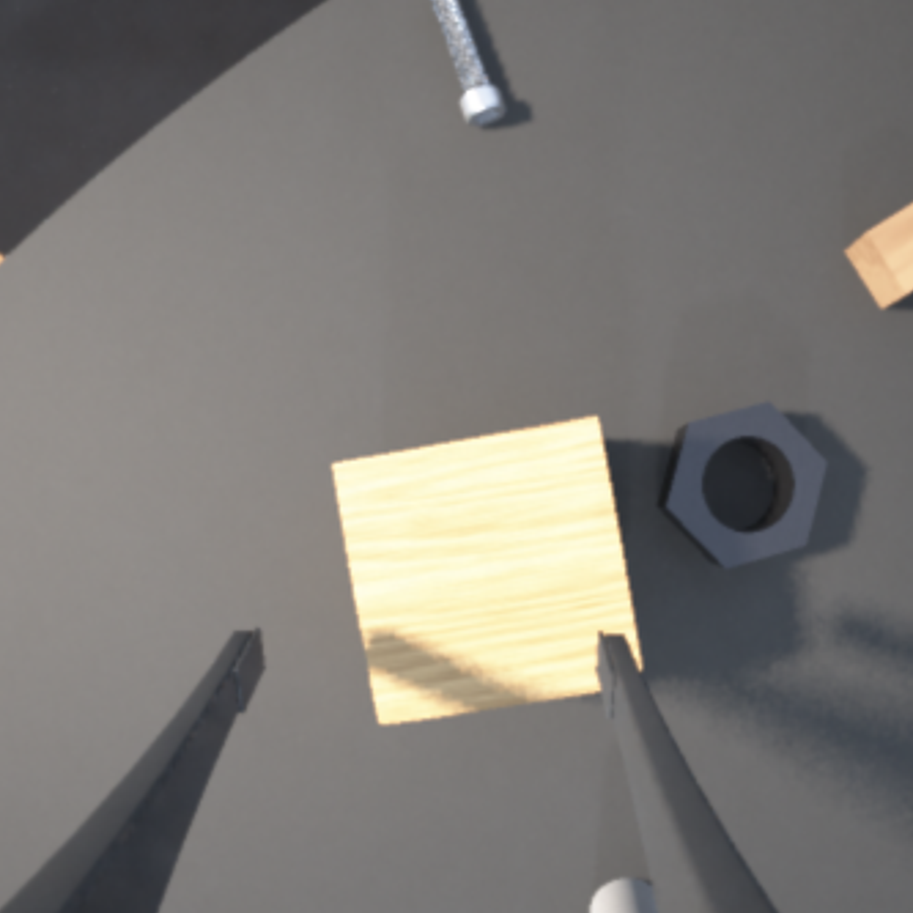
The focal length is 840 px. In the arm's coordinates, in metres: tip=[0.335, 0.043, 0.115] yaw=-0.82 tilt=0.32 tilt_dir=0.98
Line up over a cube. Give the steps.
Cube: pixel (483, 568)
Where the gripper would land: (439, 636)
Gap right in the image ≈ 0.009 m
Gap up in the image ≈ 0.014 m
Image right, in the arm's axes = (cos(yaw), sin(yaw)) = (cos(-0.82), sin(-0.82)) = (0.682, -0.731)
Image up, in the arm's axes = (-sin(yaw), cos(yaw)) = (0.731, 0.682)
Move = gap right × image right + gap up × image up = 0.009 × (0.682, -0.731) + 0.014 × (0.731, 0.682) = (0.016, 0.003) m
New position = tip + move = (0.335, 0.043) + (0.016, 0.003) = (0.351, 0.046) m
Distance to move = √(0.016² + 0.003²) = 0.016 m
Lined up before the move (within 0.02 m)? 0.016 < 0.02, so yes
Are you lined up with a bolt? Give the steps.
Bolt: pixel (467, 58)
Where the gripper would land: (439, 636)
Gap right in the image ≈ 0.000 m
Gap up in the image ≈ 0.158 m
Image right, in the arm's axes = (cos(yaw), sin(yaw)) = (cos(-0.82), sin(-0.82)) = (0.682, -0.731)
Image up, in the arm's axes = (-sin(yaw), cos(yaw)) = (0.731, 0.682)
Move = gap right × image right + gap up × image up = 0.000 × (0.682, -0.731) + 0.158 × (0.731, 0.682) = (0.115, 0.108) m
New position = tip + move = (0.335, 0.043) + (0.115, 0.108) = (0.450, 0.151) m
Distance to move = √(0.115² + 0.108²) = 0.158 m
Lined up (within 0.02 m)? 0.158 ≥ 0.02, so no
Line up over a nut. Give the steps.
Nut: pixel (788, 483)
Where the gripper would land: (439, 636)
Gap right in the image ≈ 0.087 m
Gap up in the image ≈ 0.033 m
Image right, in the arm's axes = (cos(yaw), sin(yaw)) = (cos(-0.82), sin(-0.82)) = (0.682, -0.731)
Image up, in the arm's axes = (-sin(yaw), cos(yaw)) = (0.731, 0.682)
Move = gap right × image right + gap up × image up = 0.087 × (0.682, -0.731) + 0.033 × (0.731, 0.682) = (0.083, -0.041) m
New position = tip + move = (0.335, 0.043) + (0.083, -0.041) = (0.418, 0.002) m
Distance to move = √(0.083² + (-0.041)²) = 0.093 m
Lined up before the move (within 0.02 m)? 0.093 ≥ 0.02, so no
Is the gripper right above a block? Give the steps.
Block: pixel (906, 250)
Where the gripper would land: (439, 636)
Gap right in the image ≈ 0.124 m
Gap up in the image ≈ 0.096 m
Image right, in the arm's axes = (cos(yaw), sin(yaw)) = (cos(-0.82), sin(-0.82)) = (0.682, -0.731)
Image up, in the arm's axes = (-sin(yaw), cos(yaw)) = (0.731, 0.682)
Move = gap right × image right + gap up × image up = 0.124 × (0.682, -0.731) + 0.096 × (0.731, 0.682) = (0.155, -0.025) m
New position = tip + move = (0.335, 0.043) + (0.155, -0.025) = (0.490, 0.018) m
Distance to move = √(0.155² + (-0.025)²) = 0.157 m
Lined up (within 0.02 m)? 0.157 ≥ 0.02, so no
